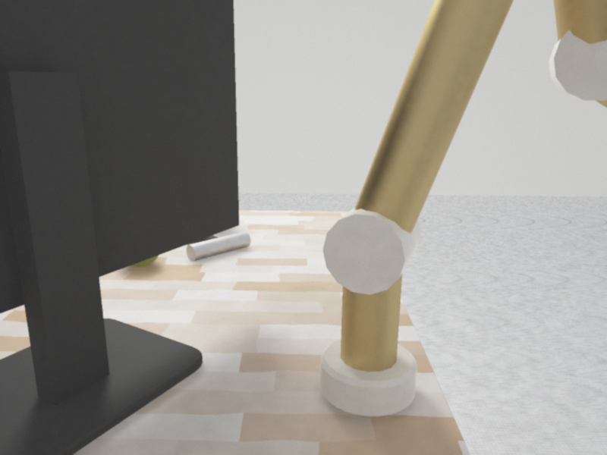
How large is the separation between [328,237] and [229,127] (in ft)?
0.87

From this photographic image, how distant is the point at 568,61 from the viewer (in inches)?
16.09

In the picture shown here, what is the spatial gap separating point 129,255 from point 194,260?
0.960 feet

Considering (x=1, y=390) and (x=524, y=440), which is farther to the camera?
(x=524, y=440)

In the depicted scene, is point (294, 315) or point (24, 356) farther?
point (294, 315)

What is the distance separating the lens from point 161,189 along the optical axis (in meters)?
0.54

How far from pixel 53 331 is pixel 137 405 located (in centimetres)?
9.4

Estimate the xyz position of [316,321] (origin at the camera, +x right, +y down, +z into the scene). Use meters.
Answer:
(0.015, 0.112, 0.611)

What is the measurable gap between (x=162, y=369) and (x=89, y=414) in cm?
8.1

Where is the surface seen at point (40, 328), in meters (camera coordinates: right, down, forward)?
(-0.214, 0.082, 0.416)

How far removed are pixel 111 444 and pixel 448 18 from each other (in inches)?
15.87

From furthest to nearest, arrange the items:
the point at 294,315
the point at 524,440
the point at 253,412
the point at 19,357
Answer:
the point at 524,440, the point at 294,315, the point at 19,357, the point at 253,412

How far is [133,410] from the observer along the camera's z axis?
43.5 centimetres

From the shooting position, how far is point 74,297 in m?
0.43

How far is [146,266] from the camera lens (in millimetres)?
784

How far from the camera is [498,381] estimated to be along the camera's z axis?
2094 mm

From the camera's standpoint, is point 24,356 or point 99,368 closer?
point 99,368

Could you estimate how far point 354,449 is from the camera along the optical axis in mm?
399

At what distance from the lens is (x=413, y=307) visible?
2770 millimetres

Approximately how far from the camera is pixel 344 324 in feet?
1.47

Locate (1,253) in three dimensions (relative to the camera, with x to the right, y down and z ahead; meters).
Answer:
(-0.236, 0.020, 0.400)

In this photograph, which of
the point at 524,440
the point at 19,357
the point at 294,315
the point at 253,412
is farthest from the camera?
the point at 524,440

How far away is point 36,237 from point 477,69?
1.154 ft
